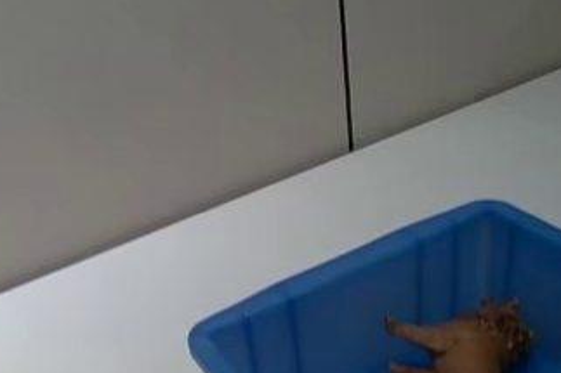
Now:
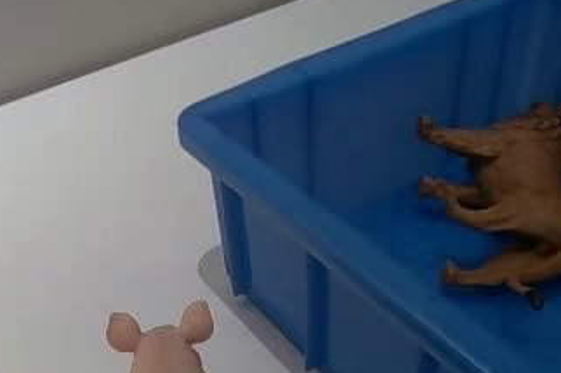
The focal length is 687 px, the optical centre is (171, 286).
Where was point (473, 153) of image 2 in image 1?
[428, 347]
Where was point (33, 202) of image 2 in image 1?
[84, 365]
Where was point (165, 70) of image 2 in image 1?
[197, 238]
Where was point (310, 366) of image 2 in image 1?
out of view
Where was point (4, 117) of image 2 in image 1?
[63, 281]
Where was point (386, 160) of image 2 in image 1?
[362, 347]
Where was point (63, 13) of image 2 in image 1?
[113, 192]
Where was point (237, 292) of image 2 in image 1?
out of view
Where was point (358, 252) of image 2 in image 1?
out of view
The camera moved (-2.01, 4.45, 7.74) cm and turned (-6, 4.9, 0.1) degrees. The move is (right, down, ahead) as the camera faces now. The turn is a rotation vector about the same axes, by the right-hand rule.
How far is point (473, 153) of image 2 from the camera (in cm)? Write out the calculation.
Same point in image 1: (428, 347)
Lens distortion: small
Without the rotation = (428, 347) rotated by (6, -4.9, -0.1) degrees = (362, 274)
Shift in y = 274 - 153 = 121 px
Pixels from centre = 274 - 286 = -12 px
Depth = (focal length × move down - pixels from centre × move ahead) / shift = (687 × 4.45 - (-12) × 7.74) / 121 = (3057.15 - (-92.88)) / 121 = 3150.03 / 121 = 26.0 cm
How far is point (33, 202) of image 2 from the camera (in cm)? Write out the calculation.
Same point in image 1: (84, 365)
Lens distortion: small
Without the rotation = (84, 365) rotated by (6, -4.9, -0.1) degrees = (24, 293)
Shift in y = 293 - 202 = 91 px
Pixels from centre = 293 - 286 = 7 px
Depth = (focal length × move down - pixels from centre × move ahead) / shift = (687 × 4.45 - 7 × 7.74) / 91 = (3057.15 - 54.18) / 91 = 3002.97 / 91 = 33.0 cm
